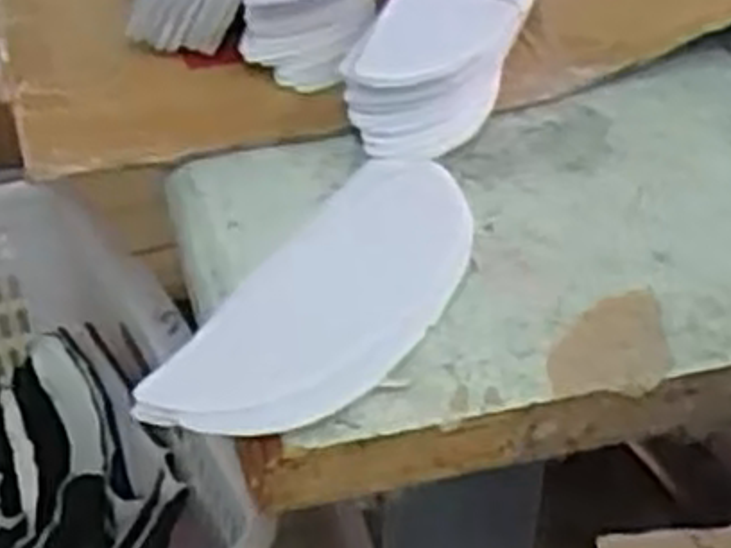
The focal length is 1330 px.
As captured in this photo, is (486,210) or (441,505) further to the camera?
(441,505)

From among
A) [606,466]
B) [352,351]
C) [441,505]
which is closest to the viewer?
[352,351]

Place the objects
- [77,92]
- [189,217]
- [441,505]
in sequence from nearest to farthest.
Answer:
[189,217], [77,92], [441,505]

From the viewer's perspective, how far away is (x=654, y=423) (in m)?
0.633

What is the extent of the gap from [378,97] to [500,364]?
19.6 cm

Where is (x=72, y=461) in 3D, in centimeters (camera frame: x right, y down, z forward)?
(-19.4, 12.4, 87.5)

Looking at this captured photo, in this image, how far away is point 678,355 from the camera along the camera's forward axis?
0.628 meters

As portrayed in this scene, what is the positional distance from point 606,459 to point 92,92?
64.3cm

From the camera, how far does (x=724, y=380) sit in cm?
62.9

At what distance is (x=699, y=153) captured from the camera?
0.768 metres

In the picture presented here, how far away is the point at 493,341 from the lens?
2.107 ft

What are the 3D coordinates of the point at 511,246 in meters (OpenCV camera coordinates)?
(0.077, -0.015, 0.700)

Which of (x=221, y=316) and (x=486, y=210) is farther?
(x=486, y=210)

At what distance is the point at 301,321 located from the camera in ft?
2.093

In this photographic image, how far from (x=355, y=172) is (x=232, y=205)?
0.075 m

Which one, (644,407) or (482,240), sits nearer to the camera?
(644,407)

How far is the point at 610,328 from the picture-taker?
647mm

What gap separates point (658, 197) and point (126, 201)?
65.4 centimetres

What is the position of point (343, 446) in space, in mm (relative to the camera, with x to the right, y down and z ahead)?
(-10, 78, 594)

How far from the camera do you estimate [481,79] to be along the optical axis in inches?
29.98

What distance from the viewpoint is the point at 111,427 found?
0.881 m

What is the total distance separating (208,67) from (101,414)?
24.0 centimetres

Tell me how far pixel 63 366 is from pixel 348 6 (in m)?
0.302
